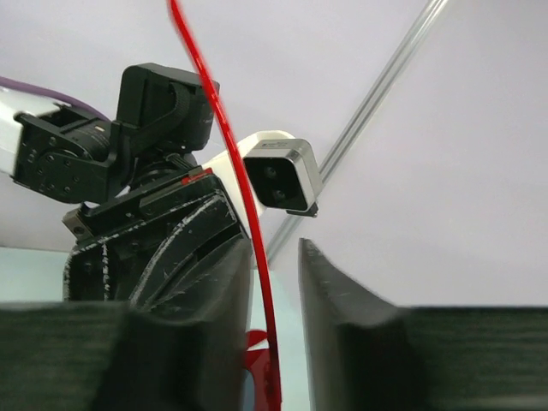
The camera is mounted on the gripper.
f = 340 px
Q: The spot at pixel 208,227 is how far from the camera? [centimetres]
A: approximately 20.5 centimetres
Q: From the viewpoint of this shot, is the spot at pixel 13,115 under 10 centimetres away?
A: no
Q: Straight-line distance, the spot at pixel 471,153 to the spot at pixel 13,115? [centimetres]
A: approximately 71.0 centimetres
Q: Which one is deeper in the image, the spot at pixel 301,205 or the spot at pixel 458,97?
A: the spot at pixel 458,97
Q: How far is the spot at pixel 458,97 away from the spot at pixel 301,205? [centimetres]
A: approximately 64.2 centimetres
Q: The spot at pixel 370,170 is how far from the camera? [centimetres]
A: approximately 84.4 centimetres
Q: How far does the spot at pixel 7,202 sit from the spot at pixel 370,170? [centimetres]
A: approximately 80.3 centimetres
